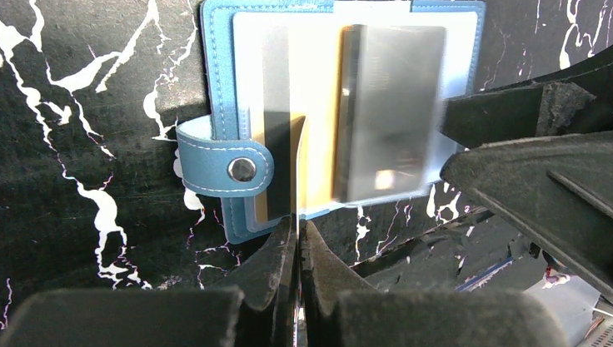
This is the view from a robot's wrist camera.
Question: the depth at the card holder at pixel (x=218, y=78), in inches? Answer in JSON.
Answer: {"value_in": 5.4}

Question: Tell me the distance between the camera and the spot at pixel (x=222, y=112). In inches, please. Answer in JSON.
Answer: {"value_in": 5.5}

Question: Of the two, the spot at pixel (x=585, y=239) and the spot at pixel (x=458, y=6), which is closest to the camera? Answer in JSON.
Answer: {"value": "spot at pixel (x=585, y=239)"}

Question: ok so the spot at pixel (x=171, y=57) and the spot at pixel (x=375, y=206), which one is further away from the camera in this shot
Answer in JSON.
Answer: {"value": "spot at pixel (x=375, y=206)"}

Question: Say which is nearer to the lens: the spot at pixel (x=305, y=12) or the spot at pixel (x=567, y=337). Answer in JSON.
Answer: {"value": "spot at pixel (x=305, y=12)"}

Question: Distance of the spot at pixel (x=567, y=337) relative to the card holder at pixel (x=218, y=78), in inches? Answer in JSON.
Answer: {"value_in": 28.6}

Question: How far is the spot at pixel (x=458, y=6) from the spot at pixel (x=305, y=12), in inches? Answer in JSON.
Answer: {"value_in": 4.0}

